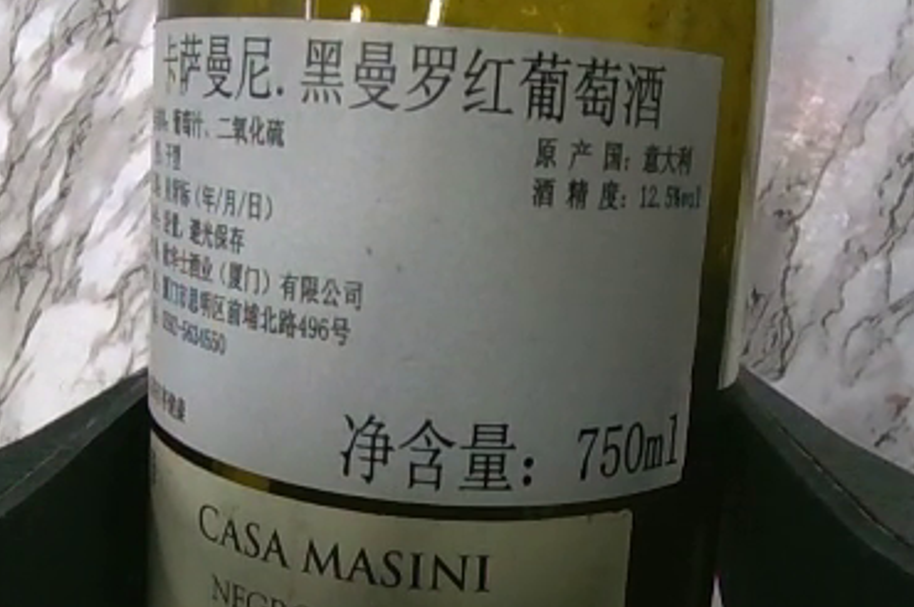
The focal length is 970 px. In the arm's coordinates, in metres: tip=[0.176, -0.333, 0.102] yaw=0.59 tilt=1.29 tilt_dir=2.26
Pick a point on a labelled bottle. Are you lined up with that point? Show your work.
Labelled bottle: at (460, 45)
Where the gripper would land if it went straight down: (443, 383)
Error right in the image ≈ 0.027 m
Error up in the image ≈ 0.012 m
Image right, in the arm's axes = (cos(yaw), sin(yaw)) = (cos(0.59), sin(0.59)) = (0.831, 0.556)
Image up, in the arm's axes = (-sin(yaw), cos(yaw)) = (-0.556, 0.831)
Move = error right * image right + error up * image up = 0.027 * (0.831, 0.556) + 0.012 * (-0.556, 0.831) = (0.016, 0.025) m
Target = tip + move = (0.176, -0.333) + (0.016, 0.025) = (0.192, -0.308) m
Distance to move = sqrt(0.016^2 + 0.025^2) = 0.030 m
Lined up (within 0.02 m)? 0.030 >= 0.02, so no
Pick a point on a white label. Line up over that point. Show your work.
White label: at (433, 230)
Where the gripper would land if it went straight down: (443, 383)
Error right in the image ≈ 0.022 m
Error up in the image ≈ -0.003 m
Image right, in the arm's axes = (cos(yaw), sin(yaw)) = (cos(0.59), sin(0.59)) = (0.831, 0.556)
Image up, in the arm's axes = (-sin(yaw), cos(yaw)) = (-0.556, 0.831)
Move = error right * image right + error up * image up = 0.022 * (0.831, 0.556) + (-0.003) * (-0.556, 0.831) = (0.020, 0.010) m
Target = tip + move = (0.176, -0.333) + (0.020, 0.010) = (0.196, -0.323) m
Distance to move = sqrt(0.020^2 + 0.010^2) = 0.022 m
Lined up already (within 0.02 m)? 0.022 >= 0.02, so no
